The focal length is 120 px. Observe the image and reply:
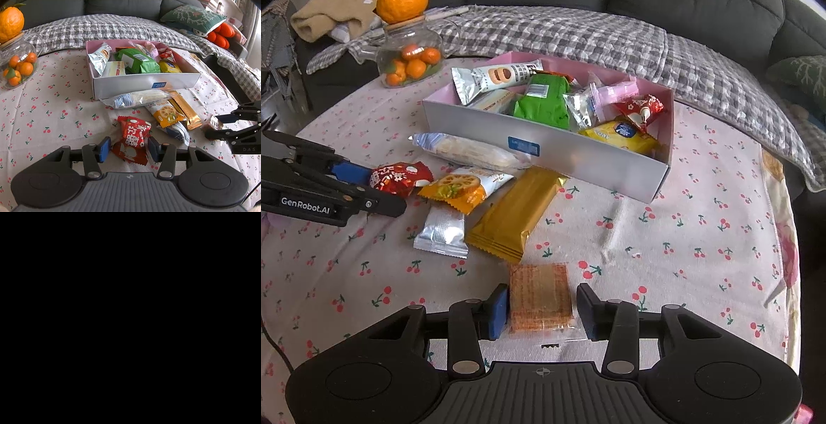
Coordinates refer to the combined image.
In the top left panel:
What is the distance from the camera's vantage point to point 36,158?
127mm

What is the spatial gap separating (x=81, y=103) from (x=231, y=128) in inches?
12.89

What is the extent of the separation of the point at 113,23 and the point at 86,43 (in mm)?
179

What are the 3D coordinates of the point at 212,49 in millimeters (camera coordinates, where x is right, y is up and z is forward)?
(454, 335, 483)

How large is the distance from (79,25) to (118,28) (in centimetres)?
13.4

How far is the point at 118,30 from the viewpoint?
351 mm

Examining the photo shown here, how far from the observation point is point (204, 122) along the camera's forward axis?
0.199 meters

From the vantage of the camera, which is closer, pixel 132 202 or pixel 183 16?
pixel 132 202

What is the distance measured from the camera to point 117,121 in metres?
0.186

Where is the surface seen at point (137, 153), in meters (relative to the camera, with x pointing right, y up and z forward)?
(0.010, -0.049, 0.134)

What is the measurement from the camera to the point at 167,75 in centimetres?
21.6

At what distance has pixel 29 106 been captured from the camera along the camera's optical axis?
181 millimetres

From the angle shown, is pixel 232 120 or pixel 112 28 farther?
pixel 112 28

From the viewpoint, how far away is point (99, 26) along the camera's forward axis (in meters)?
0.335

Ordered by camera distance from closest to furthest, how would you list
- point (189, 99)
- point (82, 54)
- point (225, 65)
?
point (189, 99), point (82, 54), point (225, 65)

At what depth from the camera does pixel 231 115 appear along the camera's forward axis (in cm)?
16.9

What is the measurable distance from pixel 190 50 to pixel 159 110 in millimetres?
447
